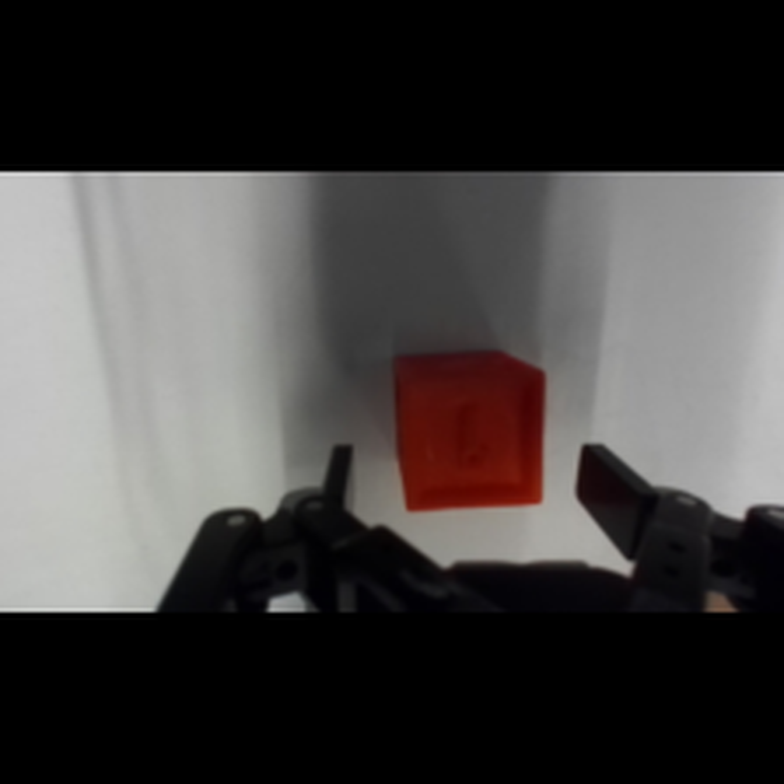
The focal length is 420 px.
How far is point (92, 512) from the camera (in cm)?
21.6
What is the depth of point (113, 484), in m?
0.214
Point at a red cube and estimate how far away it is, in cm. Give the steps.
Position in the image: (470, 425)
Edge pixels: (400, 432), (540, 432)
Apparent size = 540 - 400 = 140 px
True size ~ 5.6 cm
Distance = focal length * true size / apparent size = 420 * 5.6 / 140 = 16.8 cm
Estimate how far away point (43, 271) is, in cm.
19.0
